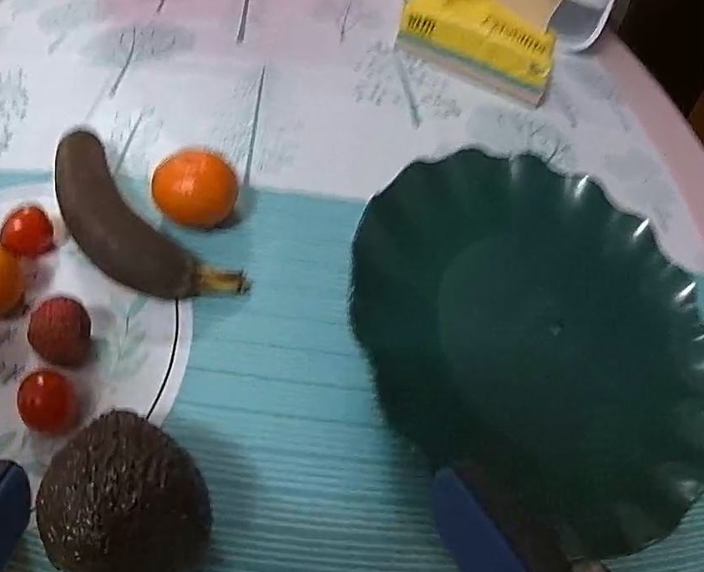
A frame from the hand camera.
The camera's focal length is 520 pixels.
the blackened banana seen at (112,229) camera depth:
21.9 centimetres.
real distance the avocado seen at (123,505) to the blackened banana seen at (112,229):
13.7 centimetres.
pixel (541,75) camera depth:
38.6 centimetres.
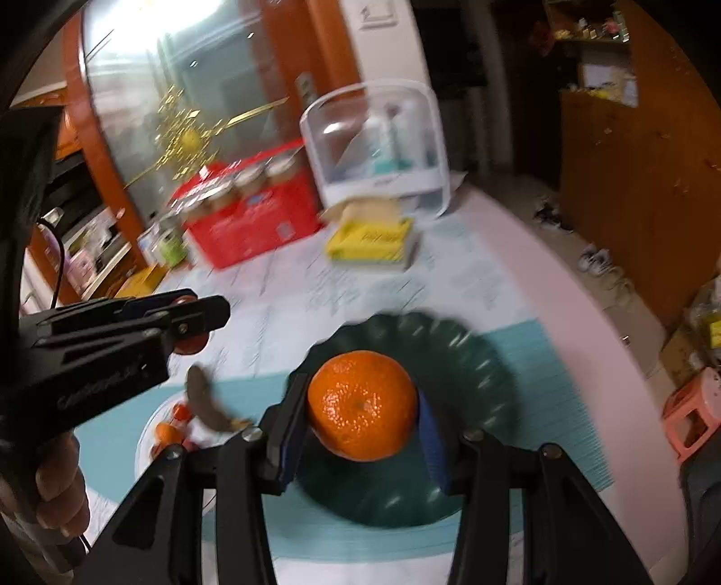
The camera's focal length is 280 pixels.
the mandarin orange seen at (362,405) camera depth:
9.6 centimetres.
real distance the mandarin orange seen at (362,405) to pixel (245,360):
32.4 centimetres.
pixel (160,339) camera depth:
7.5 centimetres.
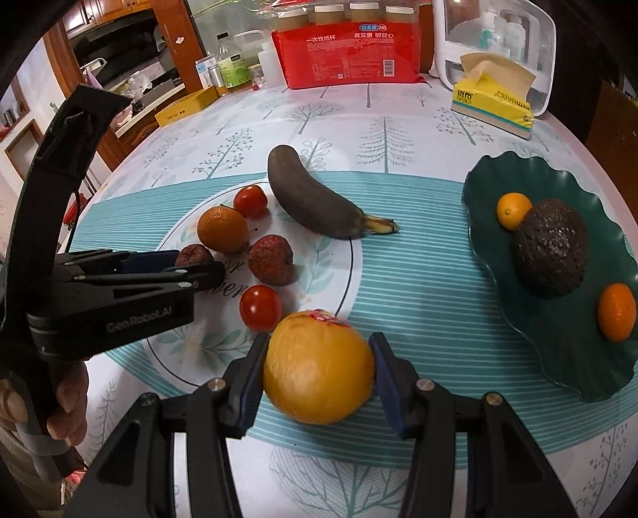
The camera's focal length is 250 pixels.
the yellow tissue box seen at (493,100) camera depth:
21.8 centimetres.
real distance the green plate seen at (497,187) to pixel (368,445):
22.4 centimetres.
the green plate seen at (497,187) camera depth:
16.5 centimetres.
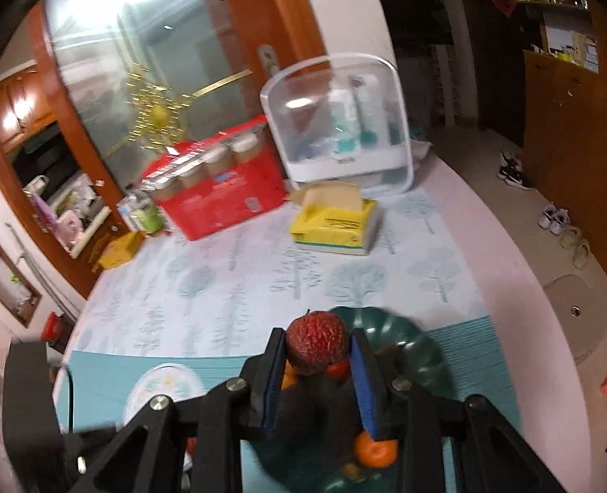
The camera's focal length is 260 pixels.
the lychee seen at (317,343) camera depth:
10.6 centimetres.
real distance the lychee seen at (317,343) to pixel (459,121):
337.0 centimetres.
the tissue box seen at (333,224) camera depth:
41.0 centimetres.
